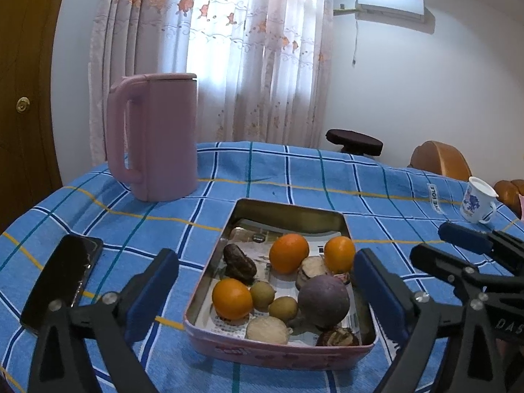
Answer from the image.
Not the length, the width: how wide is the orange seen at (290,249)?
Answer:
Around 3.7 centimetres across.
Checking: how far is the orange seen at (290,249) from my camera right now?
Answer:
About 22.8 centimetres from the camera.
Where along the depth axis is the pink jug, counting from the camera?
Answer:
33.6 centimetres from the camera.
